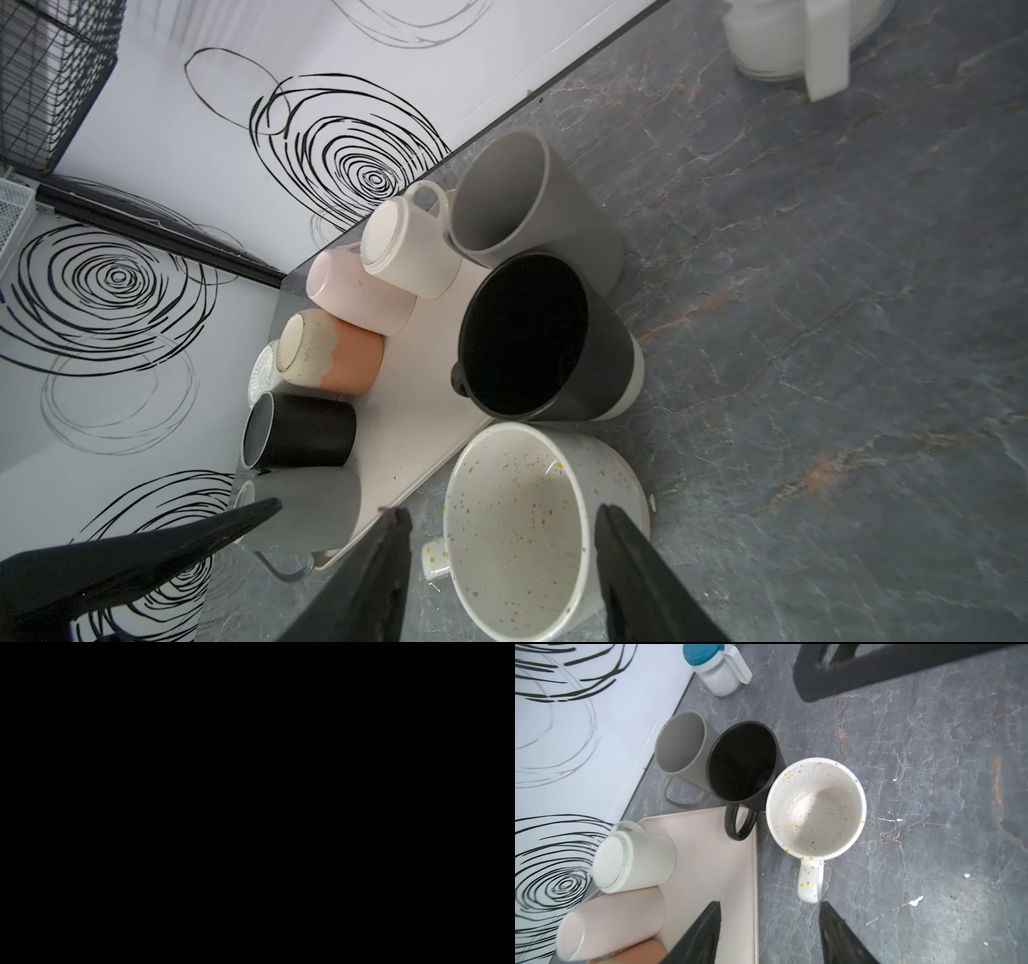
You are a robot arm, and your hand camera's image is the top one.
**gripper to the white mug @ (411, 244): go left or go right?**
left

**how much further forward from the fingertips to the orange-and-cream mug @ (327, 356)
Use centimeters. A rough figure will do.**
29

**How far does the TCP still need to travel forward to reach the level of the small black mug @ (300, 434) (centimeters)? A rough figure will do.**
24

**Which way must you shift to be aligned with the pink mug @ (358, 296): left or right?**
left

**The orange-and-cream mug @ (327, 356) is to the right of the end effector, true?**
No.

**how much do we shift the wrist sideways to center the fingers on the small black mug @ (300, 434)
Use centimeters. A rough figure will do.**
left 22

